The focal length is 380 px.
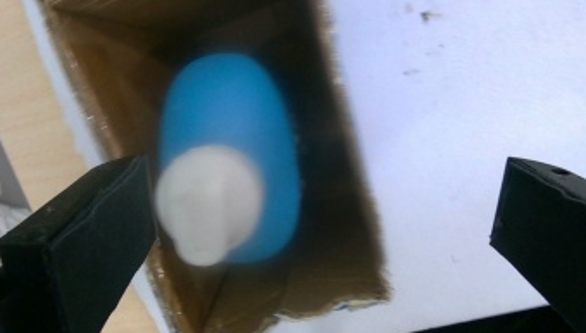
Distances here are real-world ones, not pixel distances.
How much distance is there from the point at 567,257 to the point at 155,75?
7.64 inches

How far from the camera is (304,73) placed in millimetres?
286

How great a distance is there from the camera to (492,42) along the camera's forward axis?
0.275 m

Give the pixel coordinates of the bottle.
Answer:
[240,123]

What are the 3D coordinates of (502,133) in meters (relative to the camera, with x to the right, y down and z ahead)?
(0.162, -0.025, 0.290)

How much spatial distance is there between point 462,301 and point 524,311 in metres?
0.171

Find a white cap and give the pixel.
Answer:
(209, 204)

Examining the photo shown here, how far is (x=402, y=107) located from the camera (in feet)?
0.955

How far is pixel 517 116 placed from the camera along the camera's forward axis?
0.287 m

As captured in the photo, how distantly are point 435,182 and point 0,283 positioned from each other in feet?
0.959

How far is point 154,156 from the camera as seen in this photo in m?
0.179

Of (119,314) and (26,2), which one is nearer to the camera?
(26,2)

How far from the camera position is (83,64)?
143 millimetres

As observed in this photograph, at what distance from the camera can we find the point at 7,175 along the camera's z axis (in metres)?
1.089

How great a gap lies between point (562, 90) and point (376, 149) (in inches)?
5.64

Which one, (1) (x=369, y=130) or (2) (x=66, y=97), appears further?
(2) (x=66, y=97)

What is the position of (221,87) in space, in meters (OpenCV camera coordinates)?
(-0.027, -0.029, 0.138)

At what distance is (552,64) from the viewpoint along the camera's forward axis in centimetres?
27.6

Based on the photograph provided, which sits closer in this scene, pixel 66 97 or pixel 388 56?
pixel 388 56
